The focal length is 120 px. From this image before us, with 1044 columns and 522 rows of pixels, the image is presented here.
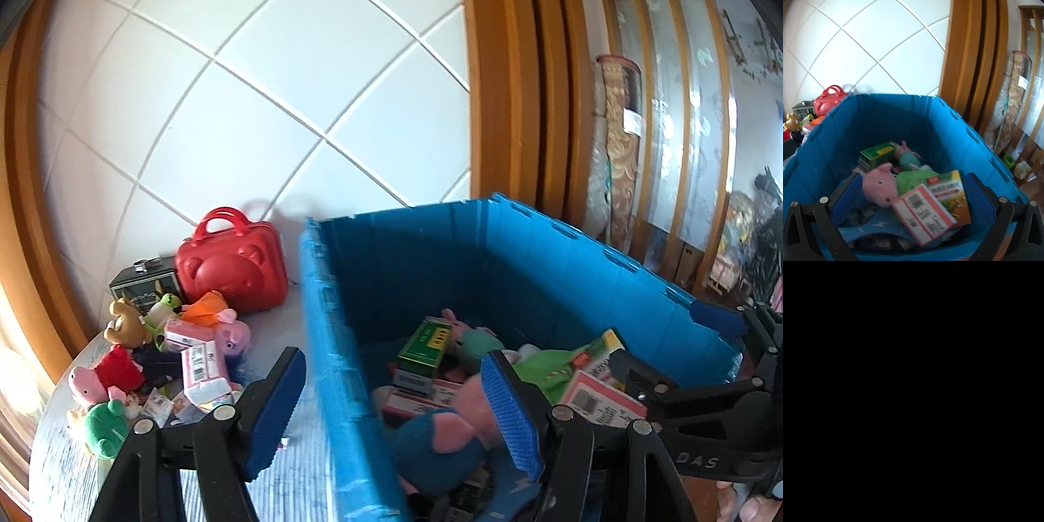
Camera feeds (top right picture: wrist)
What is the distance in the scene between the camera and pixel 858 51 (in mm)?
650

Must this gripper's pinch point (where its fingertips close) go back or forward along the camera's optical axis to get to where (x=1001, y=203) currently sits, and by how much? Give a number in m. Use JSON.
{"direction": "back", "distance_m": 0.072}

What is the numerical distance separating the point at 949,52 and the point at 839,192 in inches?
32.93

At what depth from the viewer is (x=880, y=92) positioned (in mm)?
828

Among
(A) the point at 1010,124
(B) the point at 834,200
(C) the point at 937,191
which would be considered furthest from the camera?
(A) the point at 1010,124

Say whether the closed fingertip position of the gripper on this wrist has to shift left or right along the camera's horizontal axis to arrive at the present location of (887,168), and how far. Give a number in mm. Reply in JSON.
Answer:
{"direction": "left", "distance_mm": 67}

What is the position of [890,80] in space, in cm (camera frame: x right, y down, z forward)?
(-15.6, -34.4, 79.9)

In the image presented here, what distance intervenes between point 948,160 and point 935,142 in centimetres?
12.7

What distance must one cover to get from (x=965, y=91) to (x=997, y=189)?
718mm

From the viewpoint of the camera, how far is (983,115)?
34.53 inches

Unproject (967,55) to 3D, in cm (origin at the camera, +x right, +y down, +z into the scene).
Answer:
(33.7, -48.6, 63.1)

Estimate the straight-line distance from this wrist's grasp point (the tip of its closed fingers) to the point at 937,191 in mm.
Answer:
183

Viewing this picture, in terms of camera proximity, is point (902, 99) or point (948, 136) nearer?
point (948, 136)

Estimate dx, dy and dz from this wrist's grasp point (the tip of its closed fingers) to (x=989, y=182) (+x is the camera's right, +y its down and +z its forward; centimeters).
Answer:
(15.8, 6.2, 8.0)

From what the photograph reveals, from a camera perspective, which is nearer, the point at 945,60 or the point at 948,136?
the point at 948,136

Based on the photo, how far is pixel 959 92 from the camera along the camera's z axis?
30.16 inches

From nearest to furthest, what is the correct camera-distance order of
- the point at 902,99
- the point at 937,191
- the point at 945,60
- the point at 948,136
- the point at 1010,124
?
the point at 937,191 → the point at 948,136 → the point at 902,99 → the point at 945,60 → the point at 1010,124

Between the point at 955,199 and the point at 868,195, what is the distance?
206 mm

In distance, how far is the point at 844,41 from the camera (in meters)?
0.585

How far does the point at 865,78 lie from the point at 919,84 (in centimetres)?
38.3

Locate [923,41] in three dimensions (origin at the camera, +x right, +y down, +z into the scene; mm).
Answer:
(63, -609, 680)

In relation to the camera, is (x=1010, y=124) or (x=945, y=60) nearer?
(x=945, y=60)

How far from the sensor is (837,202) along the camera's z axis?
0.201 feet

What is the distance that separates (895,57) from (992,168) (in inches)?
31.97

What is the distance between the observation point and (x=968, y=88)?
752mm

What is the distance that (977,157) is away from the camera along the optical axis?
0.258m

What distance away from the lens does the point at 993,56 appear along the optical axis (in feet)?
2.155
